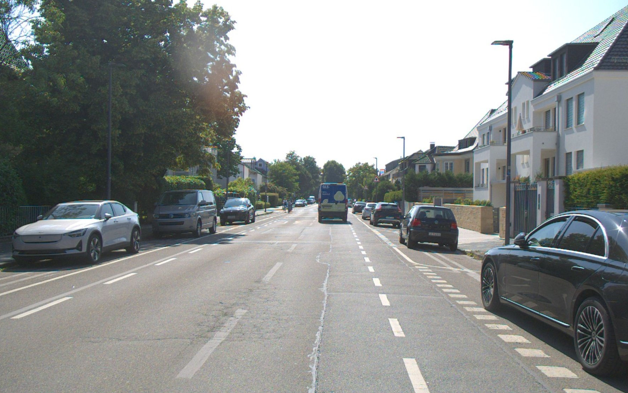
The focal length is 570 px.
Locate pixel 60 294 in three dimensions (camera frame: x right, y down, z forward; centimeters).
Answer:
(-408, 149, 919)

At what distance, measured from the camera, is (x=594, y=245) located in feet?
19.0

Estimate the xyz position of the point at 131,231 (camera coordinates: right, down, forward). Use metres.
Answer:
(-5.14, 0.96, 16.12)

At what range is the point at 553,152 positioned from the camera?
118 feet

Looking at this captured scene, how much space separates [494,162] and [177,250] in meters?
32.0

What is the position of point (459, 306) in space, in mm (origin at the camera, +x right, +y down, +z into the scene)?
(2179, 1562, 8473)

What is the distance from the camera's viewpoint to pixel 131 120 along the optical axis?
2816cm

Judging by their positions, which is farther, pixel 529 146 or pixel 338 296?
pixel 529 146

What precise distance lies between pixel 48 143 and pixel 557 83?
29138 mm

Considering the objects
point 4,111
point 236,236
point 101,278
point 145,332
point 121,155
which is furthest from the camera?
point 121,155

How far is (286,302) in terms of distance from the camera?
856 centimetres

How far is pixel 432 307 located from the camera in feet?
27.2

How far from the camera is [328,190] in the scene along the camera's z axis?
1511 inches

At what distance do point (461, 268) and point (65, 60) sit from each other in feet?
62.3

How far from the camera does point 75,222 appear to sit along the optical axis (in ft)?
44.8

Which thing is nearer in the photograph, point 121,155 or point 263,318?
point 263,318

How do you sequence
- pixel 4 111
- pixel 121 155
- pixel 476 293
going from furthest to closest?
pixel 121 155
pixel 4 111
pixel 476 293

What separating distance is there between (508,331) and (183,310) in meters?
4.21

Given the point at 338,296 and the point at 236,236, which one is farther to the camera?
the point at 236,236

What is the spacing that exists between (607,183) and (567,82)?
19.3 meters

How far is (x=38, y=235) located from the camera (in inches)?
514

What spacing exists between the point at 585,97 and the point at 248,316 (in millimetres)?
28147

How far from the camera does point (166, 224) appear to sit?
22.9m
